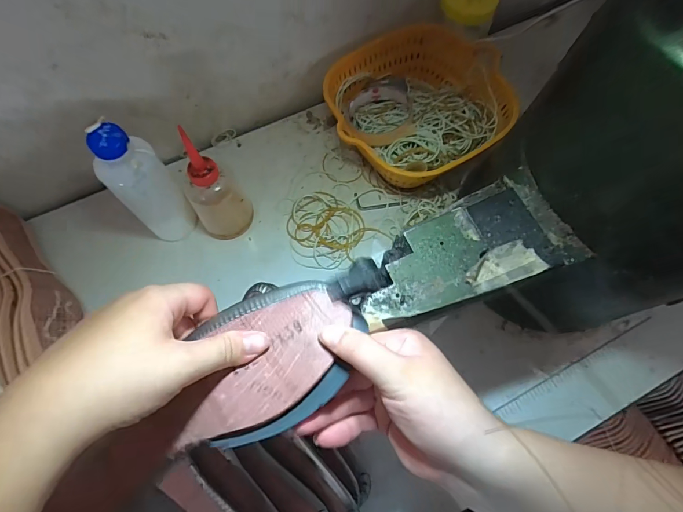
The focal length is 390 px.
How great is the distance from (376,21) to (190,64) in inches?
9.18

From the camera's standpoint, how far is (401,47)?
1.707 feet

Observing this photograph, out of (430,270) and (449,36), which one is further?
(449,36)

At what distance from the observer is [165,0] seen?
36.1cm

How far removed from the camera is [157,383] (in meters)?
0.205

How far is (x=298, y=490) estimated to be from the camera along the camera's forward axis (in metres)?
0.369

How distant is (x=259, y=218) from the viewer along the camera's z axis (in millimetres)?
504

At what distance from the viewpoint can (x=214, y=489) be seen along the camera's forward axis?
13.65 inches

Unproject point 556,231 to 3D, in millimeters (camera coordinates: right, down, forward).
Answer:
(165, -19, 300)

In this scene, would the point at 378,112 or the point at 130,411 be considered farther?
the point at 378,112

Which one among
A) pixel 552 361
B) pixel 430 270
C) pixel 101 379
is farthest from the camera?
pixel 552 361

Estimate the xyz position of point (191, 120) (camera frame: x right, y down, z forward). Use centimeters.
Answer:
(-19.1, -17.3, 49.9)

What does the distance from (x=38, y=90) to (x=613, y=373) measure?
0.669m

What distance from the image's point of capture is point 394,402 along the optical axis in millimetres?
233

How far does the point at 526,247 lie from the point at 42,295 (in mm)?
466

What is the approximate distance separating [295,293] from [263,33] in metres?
0.320

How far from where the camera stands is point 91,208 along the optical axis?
52.2 cm

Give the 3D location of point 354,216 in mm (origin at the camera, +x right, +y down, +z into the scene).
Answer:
(17, -50, 500)

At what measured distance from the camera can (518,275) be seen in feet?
0.944

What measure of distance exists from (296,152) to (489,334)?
0.337 metres

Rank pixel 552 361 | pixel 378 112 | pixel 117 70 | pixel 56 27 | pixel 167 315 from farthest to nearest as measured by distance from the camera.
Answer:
pixel 378 112
pixel 552 361
pixel 117 70
pixel 56 27
pixel 167 315

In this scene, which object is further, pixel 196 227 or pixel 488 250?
pixel 196 227

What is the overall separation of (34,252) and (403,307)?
1.454ft
